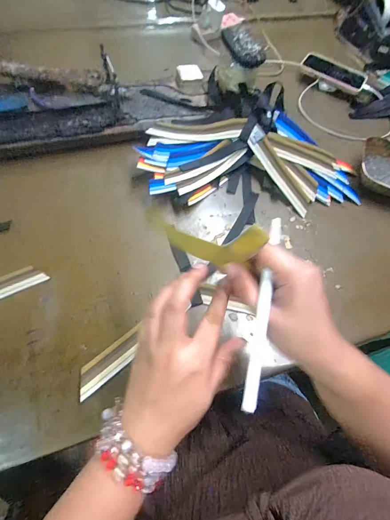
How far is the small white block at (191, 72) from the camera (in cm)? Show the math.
Edges: (176, 74), (201, 71)
True size parallel to the image plane ≈ 5.3 cm
Size in the image = sqrt((201 - 176)^2 + (74 - 71)^2) = 25 px
Focal length ≈ 260 px
Depth = focal length * true size / size in the image = 260 * 5.3 / 25 = 55.1 cm
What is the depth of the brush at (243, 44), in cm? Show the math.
Edges: (223, 28), (258, 66)
True size parallel to the image plane ≈ 9.2 cm
Size in the image = sqrt((258 - 223)^2 + (66 - 28)^2) = 52 px
Depth = focal length * true size / size in the image = 260 * 9.2 / 52 = 46.0 cm
